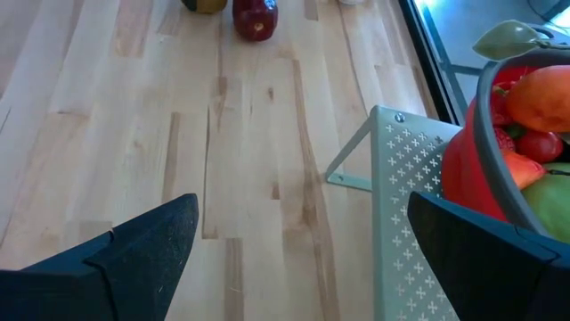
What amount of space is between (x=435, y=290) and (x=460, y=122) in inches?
12.78

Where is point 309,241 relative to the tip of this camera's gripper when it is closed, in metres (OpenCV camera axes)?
(0.019, 0.074, 0.218)

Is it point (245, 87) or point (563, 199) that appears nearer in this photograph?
point (563, 199)

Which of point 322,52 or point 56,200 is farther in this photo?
point 322,52

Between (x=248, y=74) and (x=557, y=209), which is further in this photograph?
(x=248, y=74)

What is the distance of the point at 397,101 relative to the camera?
1.490 feet

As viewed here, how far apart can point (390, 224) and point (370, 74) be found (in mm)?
321

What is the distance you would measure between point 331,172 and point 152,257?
0.925 feet

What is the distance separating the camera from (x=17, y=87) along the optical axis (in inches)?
12.75

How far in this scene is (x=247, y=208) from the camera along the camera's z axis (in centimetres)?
32.7

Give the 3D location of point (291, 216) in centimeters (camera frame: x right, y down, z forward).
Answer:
(1.0, 6.5, 33.5)

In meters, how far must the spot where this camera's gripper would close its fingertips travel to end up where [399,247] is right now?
0.12

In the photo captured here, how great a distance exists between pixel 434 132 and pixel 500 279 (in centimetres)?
21.2

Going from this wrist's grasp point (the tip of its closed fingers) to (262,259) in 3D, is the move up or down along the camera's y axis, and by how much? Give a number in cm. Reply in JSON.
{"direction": "down", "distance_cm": 8.7}

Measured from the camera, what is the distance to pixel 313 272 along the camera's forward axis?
313 mm

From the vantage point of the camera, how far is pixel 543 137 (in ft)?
0.60

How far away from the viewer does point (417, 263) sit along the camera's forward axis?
20.0 cm

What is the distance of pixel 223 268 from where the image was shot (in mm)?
294

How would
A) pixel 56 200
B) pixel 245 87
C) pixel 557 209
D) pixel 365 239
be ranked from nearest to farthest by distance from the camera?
pixel 557 209
pixel 56 200
pixel 365 239
pixel 245 87

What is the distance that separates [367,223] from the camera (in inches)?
13.91

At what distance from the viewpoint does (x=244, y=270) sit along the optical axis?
0.30 metres

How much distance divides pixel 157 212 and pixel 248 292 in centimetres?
23.3

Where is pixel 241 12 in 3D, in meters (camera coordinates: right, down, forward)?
(-0.056, -0.200, 0.396)

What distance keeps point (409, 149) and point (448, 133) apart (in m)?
0.05

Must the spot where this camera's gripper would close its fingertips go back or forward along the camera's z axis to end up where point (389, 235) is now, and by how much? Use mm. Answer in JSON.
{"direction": "forward", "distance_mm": 96}

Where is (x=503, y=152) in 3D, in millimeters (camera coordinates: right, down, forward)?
(135, -4, 175)

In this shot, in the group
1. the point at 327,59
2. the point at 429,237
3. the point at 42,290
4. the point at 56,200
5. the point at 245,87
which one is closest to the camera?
the point at 42,290
